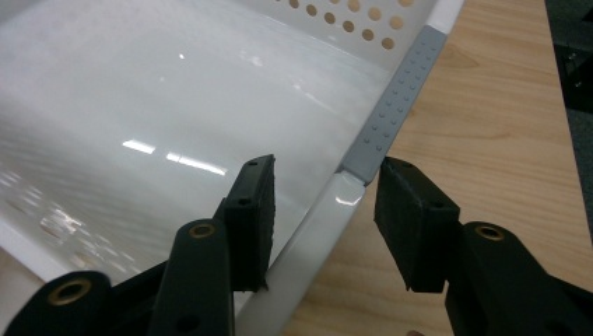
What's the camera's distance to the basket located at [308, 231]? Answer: About 3.4 inches.
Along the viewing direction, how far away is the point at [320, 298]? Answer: About 6.0 inches.
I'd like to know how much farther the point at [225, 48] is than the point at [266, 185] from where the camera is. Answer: About 5.6 inches.
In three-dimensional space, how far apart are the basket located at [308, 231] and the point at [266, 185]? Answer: About 0.7 inches.
